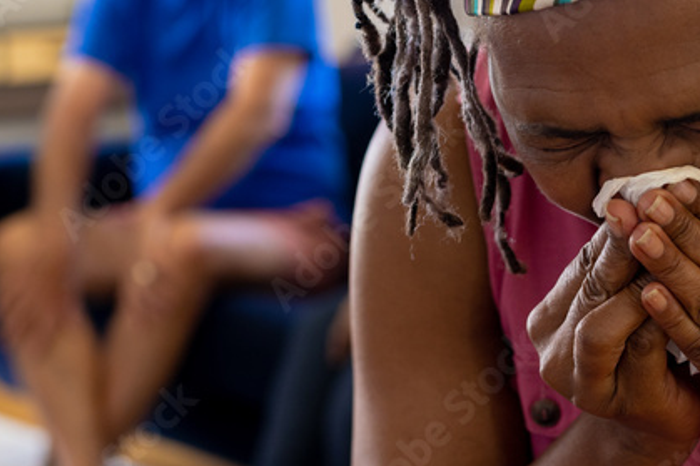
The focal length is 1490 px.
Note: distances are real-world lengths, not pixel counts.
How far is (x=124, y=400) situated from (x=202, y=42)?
29.1 inches

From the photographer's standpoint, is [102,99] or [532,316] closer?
[532,316]

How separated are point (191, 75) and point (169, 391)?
25.5 inches

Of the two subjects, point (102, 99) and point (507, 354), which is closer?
point (507, 354)

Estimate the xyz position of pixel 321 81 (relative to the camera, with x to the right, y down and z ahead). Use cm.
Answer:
(-6, -31, 304)

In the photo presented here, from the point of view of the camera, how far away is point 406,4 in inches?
34.9

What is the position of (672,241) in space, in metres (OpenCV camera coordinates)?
(0.16, 0.00, 0.73)

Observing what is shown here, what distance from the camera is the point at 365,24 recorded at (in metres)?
0.93

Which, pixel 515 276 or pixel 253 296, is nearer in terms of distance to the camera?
pixel 515 276

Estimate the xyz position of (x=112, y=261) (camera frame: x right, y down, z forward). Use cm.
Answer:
(-44, 5, 288)

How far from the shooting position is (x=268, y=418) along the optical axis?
2.64m

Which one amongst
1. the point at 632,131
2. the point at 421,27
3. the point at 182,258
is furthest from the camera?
the point at 182,258

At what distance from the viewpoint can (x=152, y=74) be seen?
3.13m

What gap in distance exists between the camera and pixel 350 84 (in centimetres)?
305

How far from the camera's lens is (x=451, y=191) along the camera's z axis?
93cm

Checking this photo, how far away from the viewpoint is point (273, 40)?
2904 millimetres

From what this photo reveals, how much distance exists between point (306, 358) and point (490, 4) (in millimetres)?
1779

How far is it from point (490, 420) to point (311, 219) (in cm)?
190

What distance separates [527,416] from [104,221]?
2.04 meters

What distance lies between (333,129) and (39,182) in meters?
0.59

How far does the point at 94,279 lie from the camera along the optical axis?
2899mm

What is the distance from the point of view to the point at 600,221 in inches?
32.4

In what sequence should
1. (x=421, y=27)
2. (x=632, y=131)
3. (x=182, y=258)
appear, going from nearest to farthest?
(x=632, y=131) → (x=421, y=27) → (x=182, y=258)
